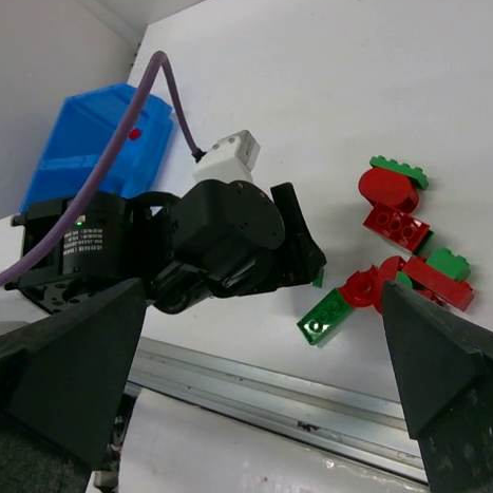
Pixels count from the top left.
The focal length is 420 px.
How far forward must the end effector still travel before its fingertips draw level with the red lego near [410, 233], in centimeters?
19.1 cm
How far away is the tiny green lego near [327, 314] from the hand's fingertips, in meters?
0.325 m
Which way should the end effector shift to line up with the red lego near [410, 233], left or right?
Right
